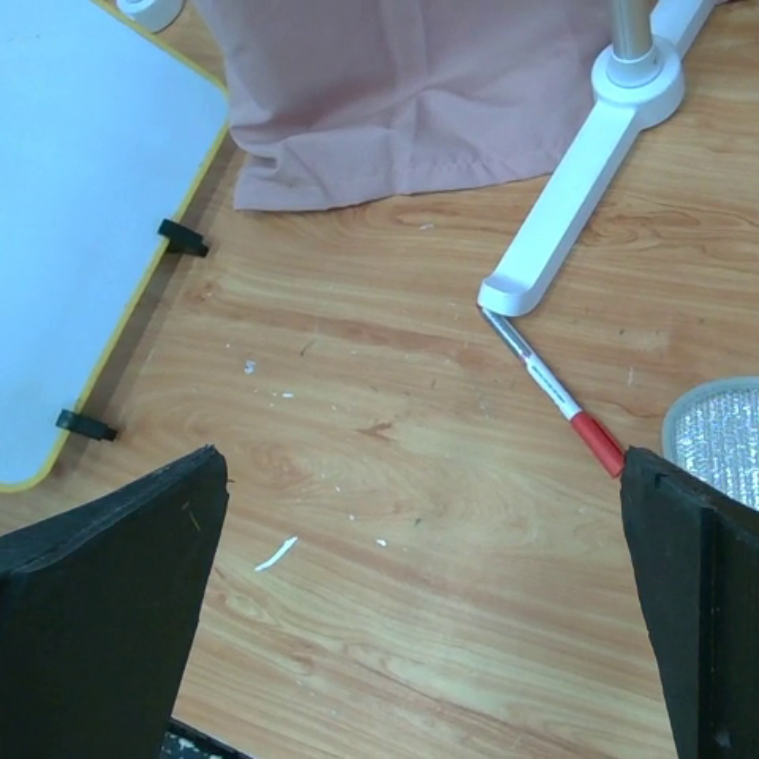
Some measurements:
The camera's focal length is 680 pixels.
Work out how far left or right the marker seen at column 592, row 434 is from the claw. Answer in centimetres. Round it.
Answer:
right: 9 centimetres
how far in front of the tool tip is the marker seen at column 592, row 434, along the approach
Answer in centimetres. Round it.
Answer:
14 centimetres
